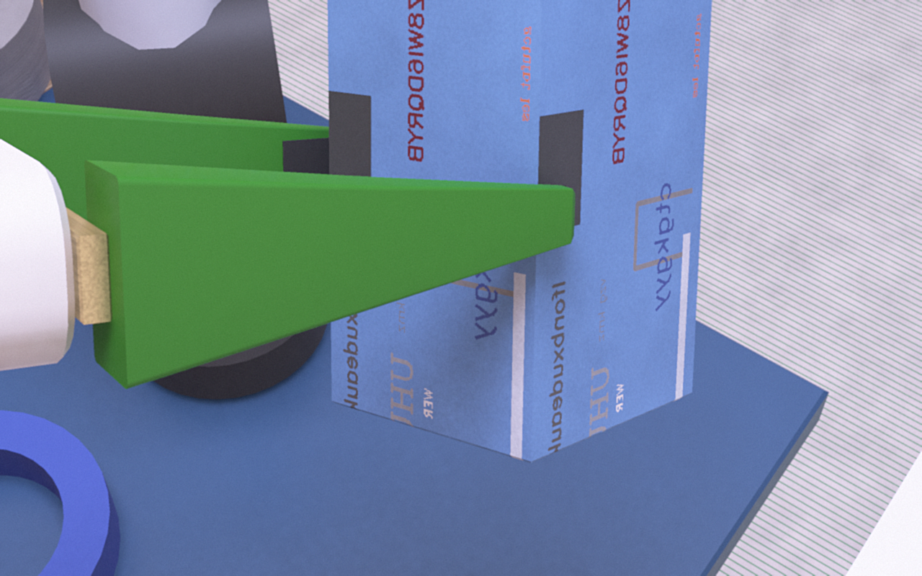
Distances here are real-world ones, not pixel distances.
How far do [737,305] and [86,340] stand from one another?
1257 mm

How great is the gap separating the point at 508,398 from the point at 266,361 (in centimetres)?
32.9

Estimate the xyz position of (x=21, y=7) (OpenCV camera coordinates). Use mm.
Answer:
(-223, -143, 769)

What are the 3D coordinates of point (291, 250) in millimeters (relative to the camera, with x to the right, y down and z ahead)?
(-33, -7, 293)

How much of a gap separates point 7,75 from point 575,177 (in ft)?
1.625

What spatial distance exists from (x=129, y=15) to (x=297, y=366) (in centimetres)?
20.8

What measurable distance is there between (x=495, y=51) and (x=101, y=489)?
36.1 cm

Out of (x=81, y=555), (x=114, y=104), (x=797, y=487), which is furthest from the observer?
(x=797, y=487)

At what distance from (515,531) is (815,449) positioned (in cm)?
115.5

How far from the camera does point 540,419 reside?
1.165 ft

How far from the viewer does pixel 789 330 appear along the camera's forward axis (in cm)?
183.3

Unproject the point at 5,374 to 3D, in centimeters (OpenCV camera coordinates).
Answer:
(-21.0, 4.0, 69.7)

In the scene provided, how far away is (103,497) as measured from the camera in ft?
2.073

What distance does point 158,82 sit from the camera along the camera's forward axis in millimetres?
547

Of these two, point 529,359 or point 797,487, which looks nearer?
point 529,359

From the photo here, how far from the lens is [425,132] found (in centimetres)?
35.8

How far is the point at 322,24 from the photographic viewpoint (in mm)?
2147

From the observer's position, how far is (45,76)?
0.797 metres

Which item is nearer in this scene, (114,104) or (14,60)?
(114,104)

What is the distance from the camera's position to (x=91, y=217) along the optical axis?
0.286 meters

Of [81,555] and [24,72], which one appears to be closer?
[81,555]

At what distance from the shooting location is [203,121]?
389 mm

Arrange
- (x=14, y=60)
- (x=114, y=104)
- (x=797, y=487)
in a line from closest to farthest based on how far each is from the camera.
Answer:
(x=114, y=104) < (x=14, y=60) < (x=797, y=487)
